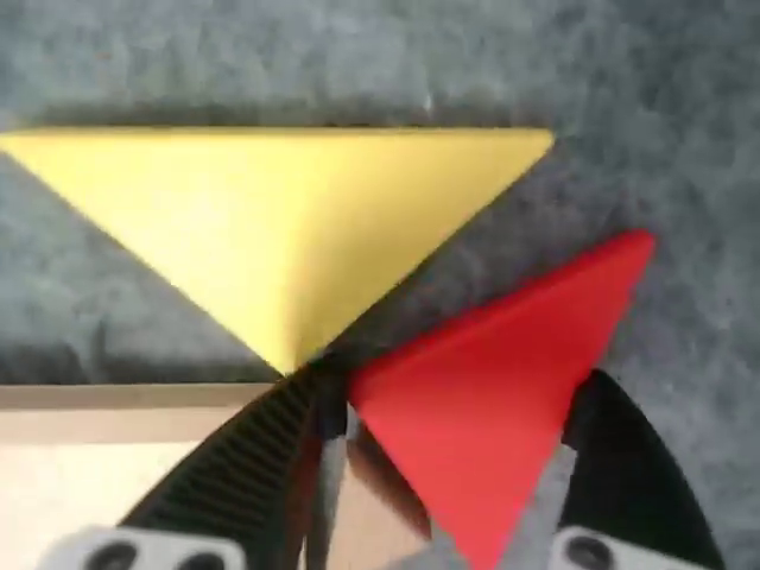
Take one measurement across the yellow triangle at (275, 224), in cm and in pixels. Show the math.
Actual span ~ 4.8 cm
Edge pixels: (275, 366), (276, 129)
Span in the image = sqrt((276 - 275)**2 + (366 - 129)**2) = 237 px
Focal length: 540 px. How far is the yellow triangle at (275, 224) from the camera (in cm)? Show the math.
Distance from the camera = focal length * actual span / span in the image = 540 * 4.8 / 237 = 10.9 cm
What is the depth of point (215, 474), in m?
0.089
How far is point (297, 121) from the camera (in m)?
0.103
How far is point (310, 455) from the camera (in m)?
0.105
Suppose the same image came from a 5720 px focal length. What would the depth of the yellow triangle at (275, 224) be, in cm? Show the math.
Distance from the camera = focal length * actual span / span in the image = 5720 * 4.8 / 237 = 115.8 cm
